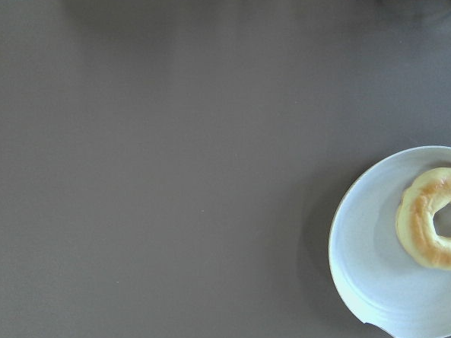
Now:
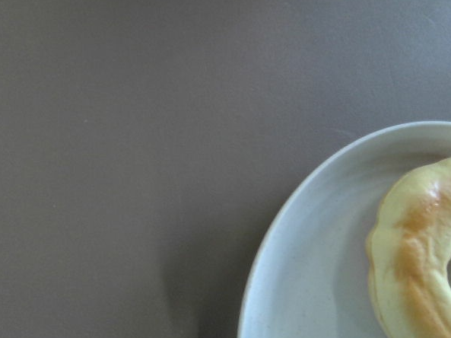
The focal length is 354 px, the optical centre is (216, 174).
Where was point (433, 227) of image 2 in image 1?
[435, 195]
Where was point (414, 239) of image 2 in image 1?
[424, 196]
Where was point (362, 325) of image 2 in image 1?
[387, 227]
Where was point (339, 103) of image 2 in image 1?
[416, 125]
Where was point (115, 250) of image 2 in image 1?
[293, 162]
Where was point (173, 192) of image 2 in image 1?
[324, 145]
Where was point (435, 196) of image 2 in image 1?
[442, 182]
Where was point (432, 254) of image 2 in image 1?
[430, 205]
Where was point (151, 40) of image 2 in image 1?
[336, 71]
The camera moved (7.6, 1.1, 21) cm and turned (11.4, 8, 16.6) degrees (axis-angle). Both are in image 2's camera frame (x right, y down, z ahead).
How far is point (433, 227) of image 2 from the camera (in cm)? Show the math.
In image 1: (435, 195)
Lens distortion: small
With the camera's turn undone = (435, 195) rotated by (-11.4, -8, -16.6) degrees = (382, 208)
Disparity in x = 382 − 433 = -51 px
Pixels from centre = 382 − 216 = 166 px
Depth = (focal length × move right − pixels from centre × move ahead) / disparity = (354 × 7.6 − 166 × 21) / (-51) = (2690.4 − 3486) / (-51) = -795.6 / (-51) = 15.6 cm
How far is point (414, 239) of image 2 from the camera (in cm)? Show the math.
In image 1: (424, 196)
Lens distortion: small
With the camera's turn undone = (424, 196) rotated by (-11.4, -8, -16.6) degrees = (373, 212)
Disparity in x = 373 − 414 = -41 px
Pixels from centre = 373 − 216 = 157 px
Depth = (focal length × move right − pixels from centre × move ahead) / disparity = (354 × 7.6 − 157 × 21) / (-41) = (2690.4 − 3297) / (-41) = -606.6 / (-41) = 14.8 cm
